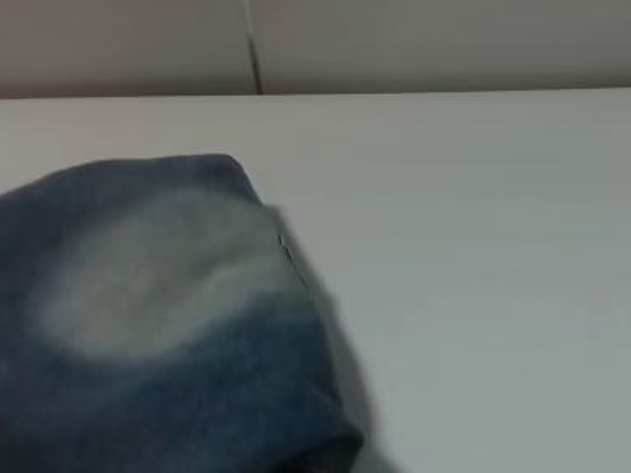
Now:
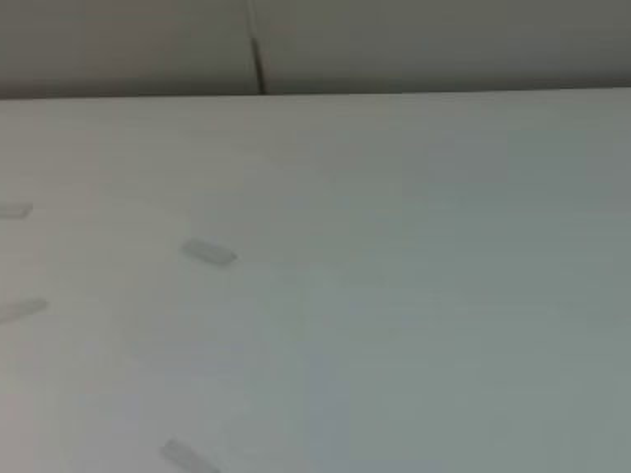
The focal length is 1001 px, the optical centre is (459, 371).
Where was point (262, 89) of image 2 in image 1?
[259, 89]
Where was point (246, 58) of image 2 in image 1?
[243, 57]
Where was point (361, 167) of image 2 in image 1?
[358, 167]
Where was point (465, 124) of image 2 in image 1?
[462, 123]
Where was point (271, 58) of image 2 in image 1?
[267, 57]
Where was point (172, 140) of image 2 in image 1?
[168, 140]
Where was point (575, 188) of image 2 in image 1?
[572, 188]
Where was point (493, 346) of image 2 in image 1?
[490, 347]
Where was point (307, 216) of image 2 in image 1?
[304, 216]
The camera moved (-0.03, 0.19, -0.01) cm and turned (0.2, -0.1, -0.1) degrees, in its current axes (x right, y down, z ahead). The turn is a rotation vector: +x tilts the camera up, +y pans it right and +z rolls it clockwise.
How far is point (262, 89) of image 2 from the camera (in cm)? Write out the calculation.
Match in image 1: (259, 89)
Lens distortion: small
With the camera's turn undone = (259, 89) rotated by (-0.2, 0.1, 0.1) degrees = (261, 93)
Disparity in y = 93 − 89 = 4 px, too small to triangulate
Depth by eye ≈ 69.3 cm
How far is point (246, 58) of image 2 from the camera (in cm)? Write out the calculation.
Match in image 1: (243, 57)
Lens distortion: small
With the camera's turn undone = (243, 57) rotated by (-0.2, 0.1, 0.1) degrees = (246, 61)
Disparity in y = 61 − 58 = 3 px, too small to triangulate
Depth by eye ≈ 67.4 cm
